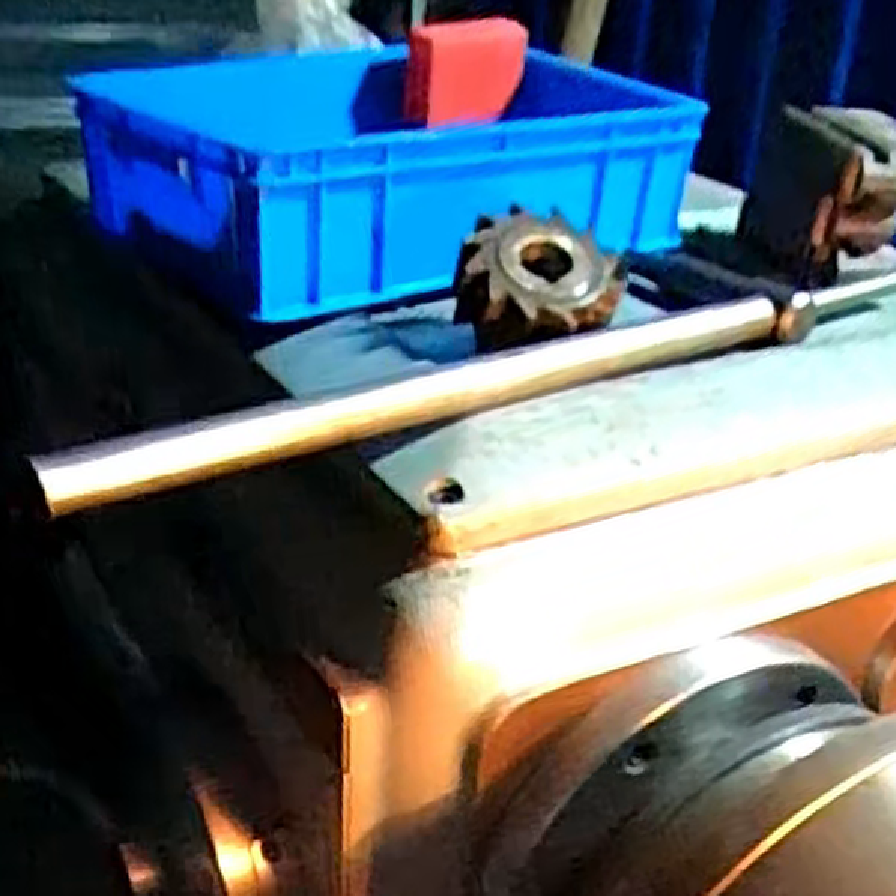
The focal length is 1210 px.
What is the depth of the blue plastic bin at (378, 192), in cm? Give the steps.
Opposite edges: (88, 200), (701, 137)
Actual size ≈ 32.9 cm
Apparent size = √((701 − 88)² + (200 − 137)²) = 616 px
Distance = focal length × actual size ÷ apparent size = 1210 × 32.9 ÷ 616 = 64.6 cm
